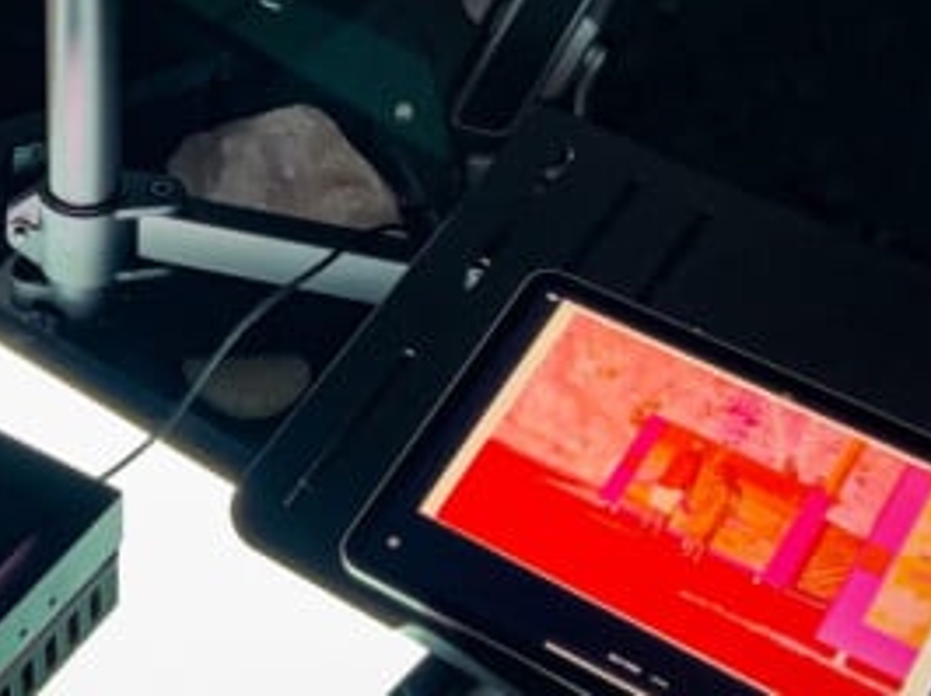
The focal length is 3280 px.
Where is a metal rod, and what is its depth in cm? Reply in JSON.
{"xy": [85, 68], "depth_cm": 147.7}
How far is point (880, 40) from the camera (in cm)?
182.1
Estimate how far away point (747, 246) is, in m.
1.52
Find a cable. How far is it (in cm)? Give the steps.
Pixel: (225, 351)
Opposite edges: (103, 480), (390, 225)
Span in pixels = √((390 - 103)² + (480 - 225)²) = 384 px
Real span ≈ 17.8 cm
Distance from the camera = focal length × real span / span in pixels = 3280 × 17.8 / 384 = 152.0 cm
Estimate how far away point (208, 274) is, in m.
1.58
